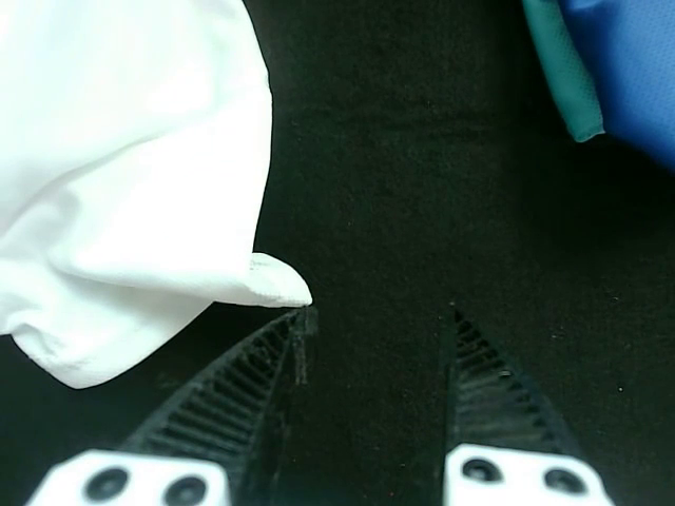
Operator: distance camera the spot at (569, 456)
Robot: About 3.3 inches.
Operator: In three-dimensional space, how far apart are the spot at (74, 76) and the spot at (564, 159)?
Robot: I get 7.0 inches.
Operator: how far away is the spot at (359, 393) from the camera in this shot
Robot: Its depth is about 7.0 inches.
Operator: Straight-line distance, the spot at (139, 125) to the spot at (536, 278)?
Robot: 6.0 inches or so.
Operator: Depth to the spot at (139, 125), please.
Robot: I'd estimate 6.2 inches.
Operator: camera to the spot at (74, 76) distance pls
Robot: Maybe 6.2 inches.
Operator: quick q: the spot at (615, 39) under 8 inches from the cam?
Robot: yes
